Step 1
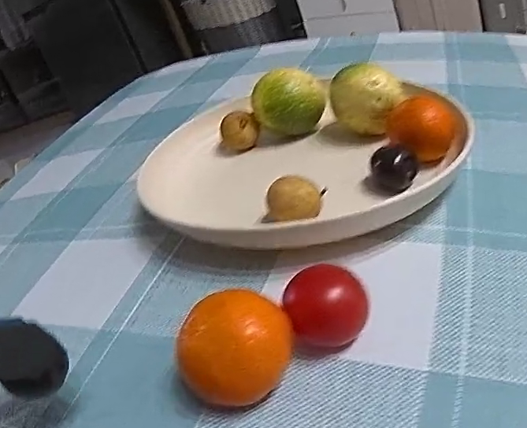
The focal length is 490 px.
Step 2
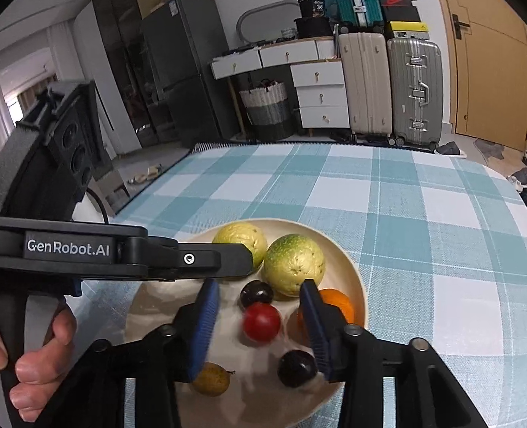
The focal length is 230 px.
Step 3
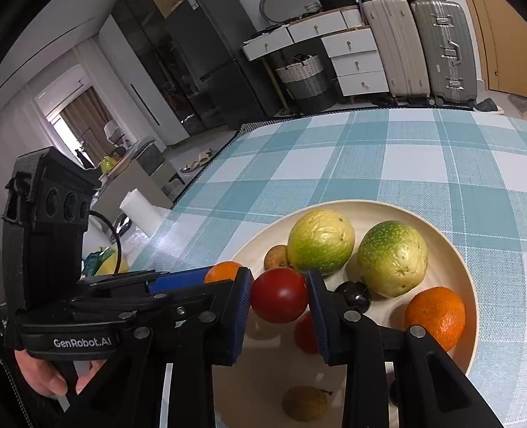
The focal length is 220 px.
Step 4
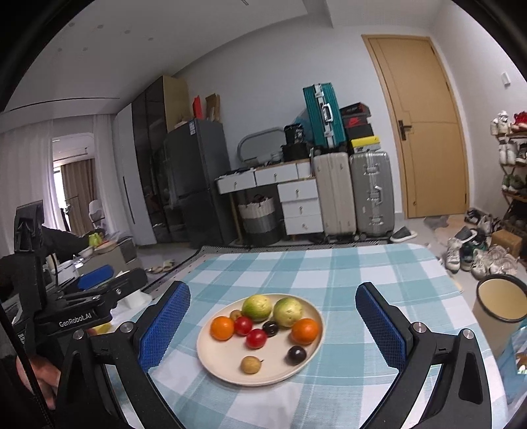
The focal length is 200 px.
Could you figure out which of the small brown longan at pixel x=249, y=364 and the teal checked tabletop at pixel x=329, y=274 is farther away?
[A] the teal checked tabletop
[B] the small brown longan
[A]
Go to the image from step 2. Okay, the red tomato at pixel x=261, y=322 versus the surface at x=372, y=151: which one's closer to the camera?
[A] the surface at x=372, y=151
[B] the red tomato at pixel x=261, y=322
[B]
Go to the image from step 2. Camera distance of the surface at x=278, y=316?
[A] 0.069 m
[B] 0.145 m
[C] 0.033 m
[B]
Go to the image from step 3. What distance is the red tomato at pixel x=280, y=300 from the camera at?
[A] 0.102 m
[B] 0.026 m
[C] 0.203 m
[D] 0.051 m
[A]
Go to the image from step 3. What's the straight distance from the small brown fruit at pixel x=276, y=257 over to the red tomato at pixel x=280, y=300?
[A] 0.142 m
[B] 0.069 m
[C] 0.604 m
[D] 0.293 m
[B]
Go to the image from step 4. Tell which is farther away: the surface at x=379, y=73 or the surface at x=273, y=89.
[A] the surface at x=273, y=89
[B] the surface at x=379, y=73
[A]
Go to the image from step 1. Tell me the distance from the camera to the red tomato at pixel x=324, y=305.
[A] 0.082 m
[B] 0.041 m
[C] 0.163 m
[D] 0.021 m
[C]
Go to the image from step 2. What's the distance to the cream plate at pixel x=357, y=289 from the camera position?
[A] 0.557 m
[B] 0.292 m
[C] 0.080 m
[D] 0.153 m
[D]
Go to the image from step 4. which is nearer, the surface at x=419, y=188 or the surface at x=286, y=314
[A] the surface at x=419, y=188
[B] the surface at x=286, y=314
[B]
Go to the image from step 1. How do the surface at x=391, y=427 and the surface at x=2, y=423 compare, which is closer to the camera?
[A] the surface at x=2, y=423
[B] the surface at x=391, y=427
[B]
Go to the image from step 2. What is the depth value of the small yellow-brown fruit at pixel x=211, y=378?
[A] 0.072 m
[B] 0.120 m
[B]
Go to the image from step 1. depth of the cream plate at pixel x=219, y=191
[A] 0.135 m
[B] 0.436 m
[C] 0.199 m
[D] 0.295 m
[D]
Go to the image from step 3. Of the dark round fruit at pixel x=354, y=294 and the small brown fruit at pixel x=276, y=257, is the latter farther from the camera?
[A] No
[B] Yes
[B]
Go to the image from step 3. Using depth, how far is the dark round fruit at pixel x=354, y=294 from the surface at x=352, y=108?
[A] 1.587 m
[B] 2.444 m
[A]
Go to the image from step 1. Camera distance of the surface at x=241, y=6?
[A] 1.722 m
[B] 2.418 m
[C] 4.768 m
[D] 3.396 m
[A]
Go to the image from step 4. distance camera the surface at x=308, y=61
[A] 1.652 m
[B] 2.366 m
[A]
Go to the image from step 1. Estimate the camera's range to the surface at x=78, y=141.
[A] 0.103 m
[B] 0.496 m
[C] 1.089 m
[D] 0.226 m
[B]
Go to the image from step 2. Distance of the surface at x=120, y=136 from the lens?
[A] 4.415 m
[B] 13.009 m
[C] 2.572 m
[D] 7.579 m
[C]
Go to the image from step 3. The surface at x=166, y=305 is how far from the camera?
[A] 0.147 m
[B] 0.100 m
[B]
